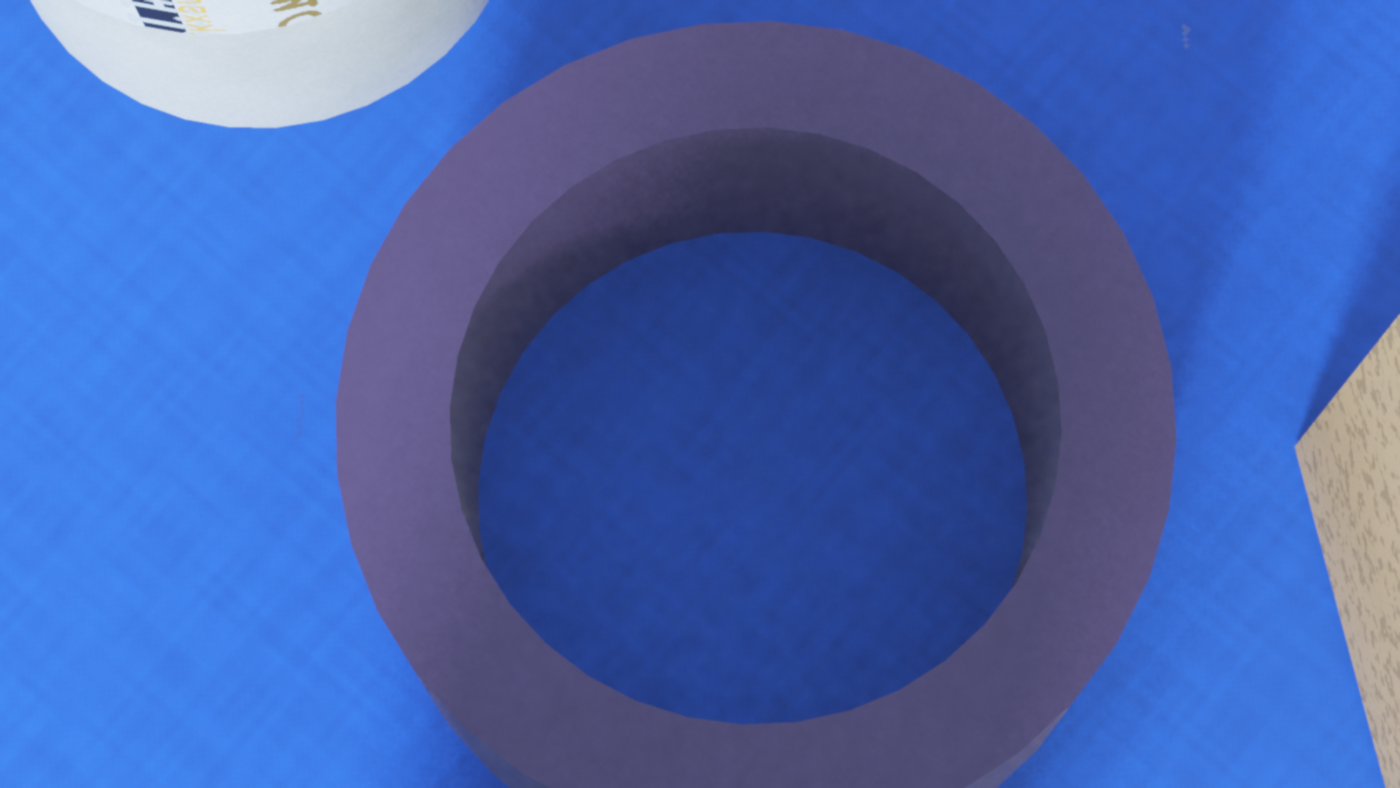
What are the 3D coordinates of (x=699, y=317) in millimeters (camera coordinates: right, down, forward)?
(0, -11, 461)

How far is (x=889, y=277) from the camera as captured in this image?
46.2 cm

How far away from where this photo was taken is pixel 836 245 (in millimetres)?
463

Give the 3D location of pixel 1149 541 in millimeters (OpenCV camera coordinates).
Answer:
(55, 18, 405)

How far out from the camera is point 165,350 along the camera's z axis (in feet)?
1.512

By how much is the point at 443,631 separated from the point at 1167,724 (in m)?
0.106

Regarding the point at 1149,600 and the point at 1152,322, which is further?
the point at 1149,600

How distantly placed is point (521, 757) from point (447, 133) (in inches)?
4.21

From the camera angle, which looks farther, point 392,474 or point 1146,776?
point 1146,776

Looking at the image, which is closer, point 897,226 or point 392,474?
point 392,474

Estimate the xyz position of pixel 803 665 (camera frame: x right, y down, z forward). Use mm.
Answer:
(14, 37, 450)

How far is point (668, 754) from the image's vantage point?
0.399 metres

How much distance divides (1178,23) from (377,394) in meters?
0.135

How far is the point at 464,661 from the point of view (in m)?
0.402

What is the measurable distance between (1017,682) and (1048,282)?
0.051 metres

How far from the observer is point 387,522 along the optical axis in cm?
40.6

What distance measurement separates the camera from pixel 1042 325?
1.350 feet

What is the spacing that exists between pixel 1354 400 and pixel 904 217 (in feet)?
0.210

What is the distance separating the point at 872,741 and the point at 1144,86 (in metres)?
0.118

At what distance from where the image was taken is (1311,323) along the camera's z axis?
460mm

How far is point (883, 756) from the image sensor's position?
1.309 feet
